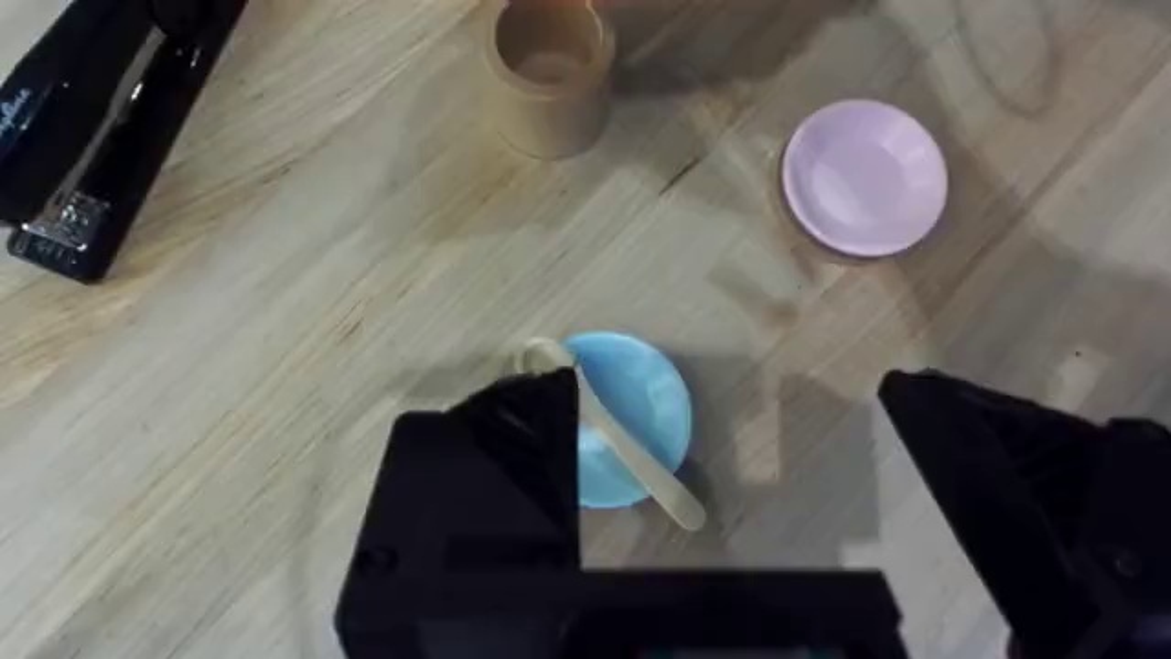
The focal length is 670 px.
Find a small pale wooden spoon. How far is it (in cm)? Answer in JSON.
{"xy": [542, 356], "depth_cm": 29.7}
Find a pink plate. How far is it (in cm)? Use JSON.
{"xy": [864, 172], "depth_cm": 32.9}
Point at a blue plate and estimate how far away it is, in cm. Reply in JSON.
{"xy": [632, 374], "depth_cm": 30.7}
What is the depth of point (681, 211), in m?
0.329
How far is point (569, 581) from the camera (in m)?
0.106
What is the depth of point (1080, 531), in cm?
12.9
